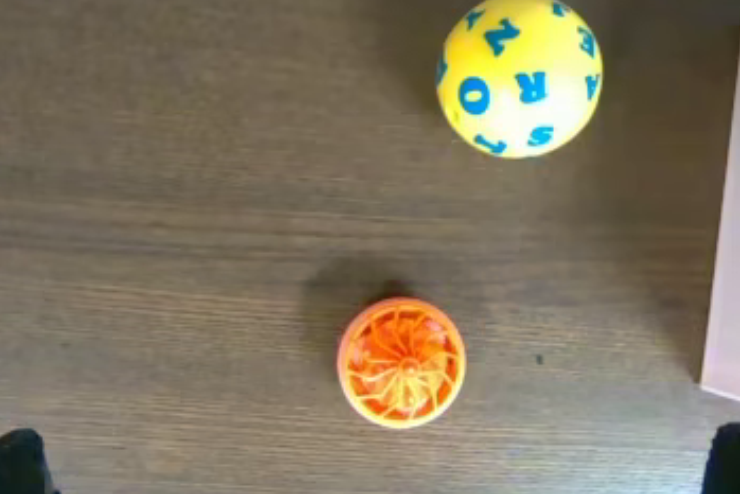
Input: How far is the yellow ball from the tool's pointing line, up or down, in the wrist camera image?
Output: Up by 10 mm
Input: Which side of the fingers is the yellow ball on, and how far over?
Output: Right by 49 mm
Input: I need the approach-axis distance from the fingertips to the yellow ball.
Output: Around 180 mm
